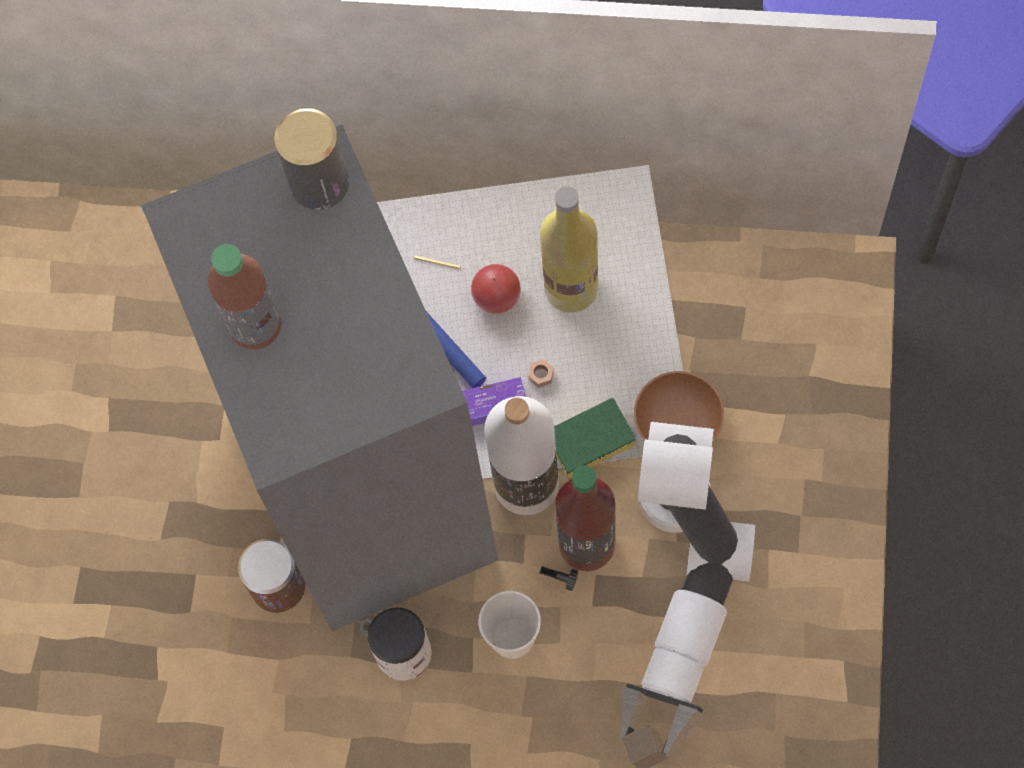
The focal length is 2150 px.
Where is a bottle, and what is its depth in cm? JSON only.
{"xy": [586, 520], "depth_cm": 268.6}
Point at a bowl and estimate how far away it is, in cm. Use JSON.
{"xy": [679, 403], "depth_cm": 294.7}
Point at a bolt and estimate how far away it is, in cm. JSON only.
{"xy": [561, 576], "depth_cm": 285.7}
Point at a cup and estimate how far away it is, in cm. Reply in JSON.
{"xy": [510, 623], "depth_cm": 285.5}
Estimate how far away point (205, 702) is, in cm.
284.1
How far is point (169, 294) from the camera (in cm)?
304.3
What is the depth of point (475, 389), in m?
2.94
